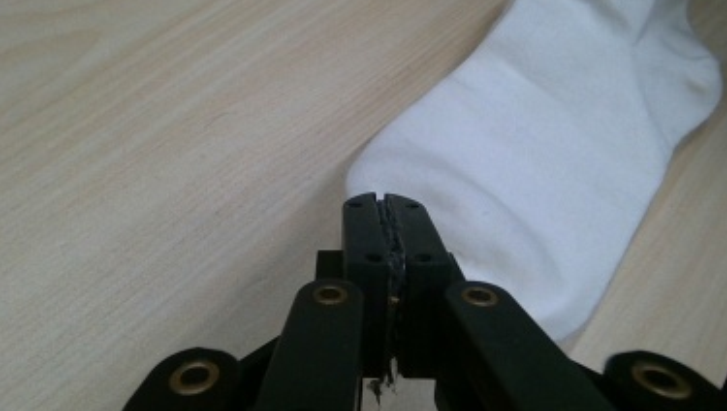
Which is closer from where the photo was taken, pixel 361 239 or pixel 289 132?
pixel 361 239

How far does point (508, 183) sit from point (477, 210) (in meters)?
0.022

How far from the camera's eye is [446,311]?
2.87 inches

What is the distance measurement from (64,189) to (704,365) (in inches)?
8.20

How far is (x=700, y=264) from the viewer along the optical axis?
155 mm

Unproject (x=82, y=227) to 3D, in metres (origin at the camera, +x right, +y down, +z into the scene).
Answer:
(-0.084, 0.007, 0.120)

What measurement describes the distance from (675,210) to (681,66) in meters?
0.072

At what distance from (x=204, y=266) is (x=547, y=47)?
0.528ft

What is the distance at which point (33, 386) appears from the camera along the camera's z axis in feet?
0.331

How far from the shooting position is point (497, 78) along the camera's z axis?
0.172 meters

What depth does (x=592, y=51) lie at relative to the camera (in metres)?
0.182

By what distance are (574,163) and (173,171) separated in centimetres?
14.4

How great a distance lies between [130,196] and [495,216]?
0.114m

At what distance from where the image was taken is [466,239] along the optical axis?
4.91 inches

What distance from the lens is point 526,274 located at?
12.3cm

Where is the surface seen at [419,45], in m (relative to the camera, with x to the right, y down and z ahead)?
(0.024, -0.068, 0.179)

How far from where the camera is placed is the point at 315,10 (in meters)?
0.177

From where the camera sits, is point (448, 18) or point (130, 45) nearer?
point (130, 45)

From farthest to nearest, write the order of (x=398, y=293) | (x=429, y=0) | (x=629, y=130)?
(x=429, y=0) > (x=629, y=130) > (x=398, y=293)

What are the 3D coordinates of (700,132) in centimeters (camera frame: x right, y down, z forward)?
(14.5, -3.1, 18.6)

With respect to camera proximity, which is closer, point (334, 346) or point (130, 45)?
point (334, 346)

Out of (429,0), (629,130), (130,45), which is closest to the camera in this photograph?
(130,45)

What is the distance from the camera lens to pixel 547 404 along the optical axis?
51mm
